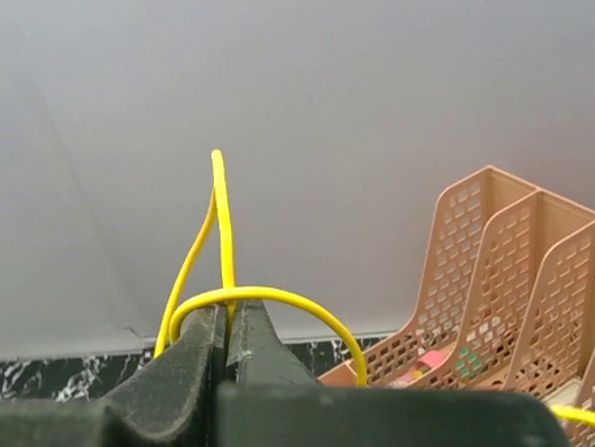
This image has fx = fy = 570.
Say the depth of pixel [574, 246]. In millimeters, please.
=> around 615 millimeters
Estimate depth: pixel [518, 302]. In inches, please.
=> around 30.5 inches
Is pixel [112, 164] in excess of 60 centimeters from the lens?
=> yep
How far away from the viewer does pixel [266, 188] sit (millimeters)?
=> around 806 millimeters
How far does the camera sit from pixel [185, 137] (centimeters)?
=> around 77.3 centimeters
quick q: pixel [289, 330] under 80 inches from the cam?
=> yep
